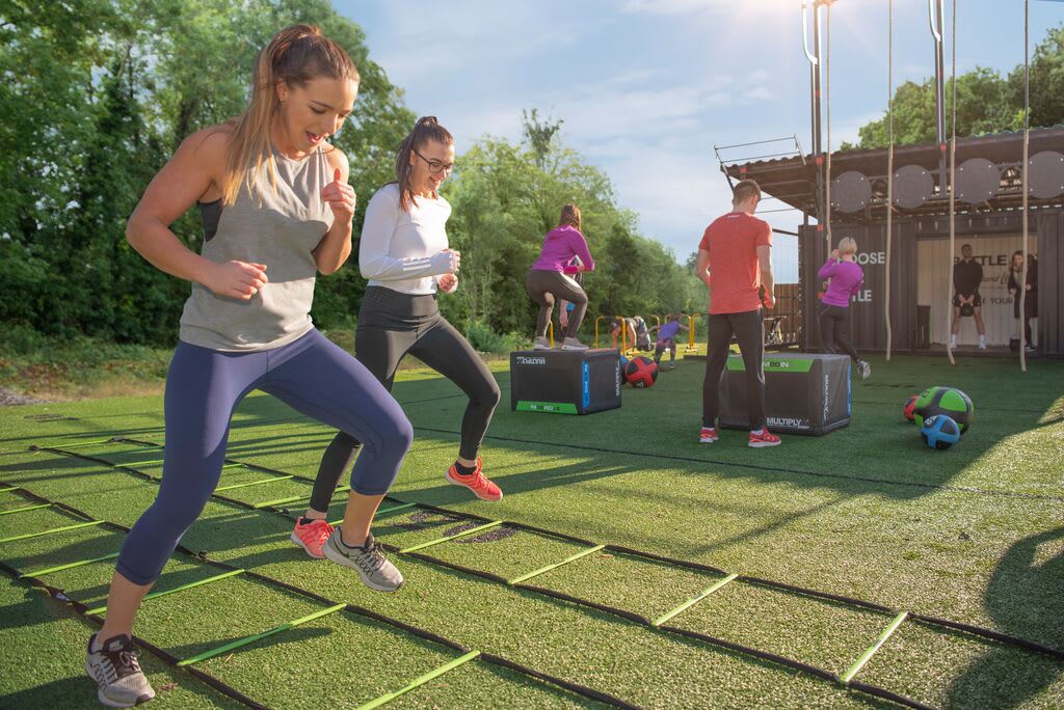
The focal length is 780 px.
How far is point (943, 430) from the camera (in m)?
5.195
